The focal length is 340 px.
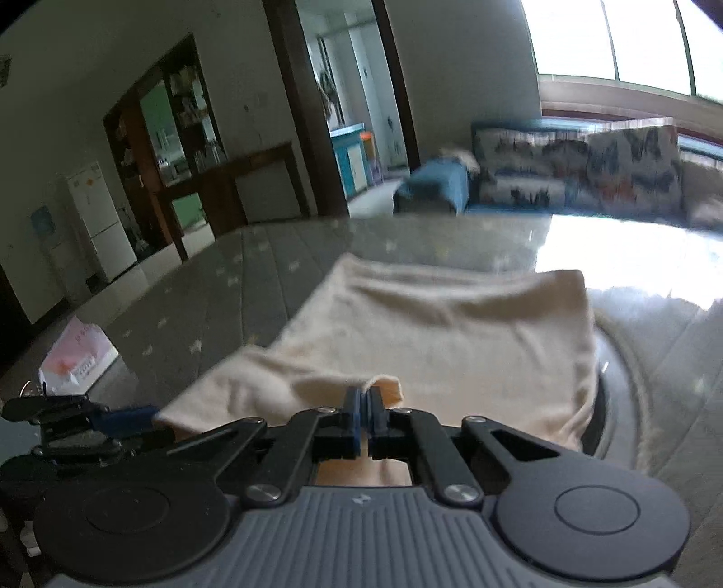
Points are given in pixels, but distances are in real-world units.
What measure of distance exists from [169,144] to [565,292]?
5039 mm

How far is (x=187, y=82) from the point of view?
7.180 ft

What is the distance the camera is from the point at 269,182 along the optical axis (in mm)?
2379

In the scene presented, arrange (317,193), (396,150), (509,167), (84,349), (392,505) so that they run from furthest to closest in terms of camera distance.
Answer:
(396,150), (317,193), (509,167), (84,349), (392,505)

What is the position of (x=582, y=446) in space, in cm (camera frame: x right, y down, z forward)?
(13.8, 8.1, 16.6)

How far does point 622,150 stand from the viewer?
3.568 feet

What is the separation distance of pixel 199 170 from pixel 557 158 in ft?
7.581

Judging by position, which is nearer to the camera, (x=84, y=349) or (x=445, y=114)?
(x=84, y=349)

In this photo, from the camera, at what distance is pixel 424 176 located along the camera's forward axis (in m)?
1.244

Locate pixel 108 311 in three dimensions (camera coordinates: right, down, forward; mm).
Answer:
(-2329, -38, 2445)

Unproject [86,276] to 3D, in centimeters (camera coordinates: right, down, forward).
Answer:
(-334.3, -47.9, 304.4)

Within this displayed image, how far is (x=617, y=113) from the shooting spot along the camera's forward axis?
4.236 ft

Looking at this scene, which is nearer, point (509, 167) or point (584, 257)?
point (584, 257)

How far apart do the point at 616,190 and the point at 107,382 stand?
185.2 centimetres

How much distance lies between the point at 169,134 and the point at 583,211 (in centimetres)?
481.2

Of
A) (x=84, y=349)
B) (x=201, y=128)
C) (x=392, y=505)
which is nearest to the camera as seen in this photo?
(x=392, y=505)

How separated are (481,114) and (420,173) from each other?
2.391 feet

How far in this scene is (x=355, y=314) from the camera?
333mm

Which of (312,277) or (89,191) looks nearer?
(312,277)

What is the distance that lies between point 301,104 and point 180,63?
1486 millimetres

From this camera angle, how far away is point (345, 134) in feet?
9.134

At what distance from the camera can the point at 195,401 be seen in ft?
0.764

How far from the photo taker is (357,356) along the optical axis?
285mm
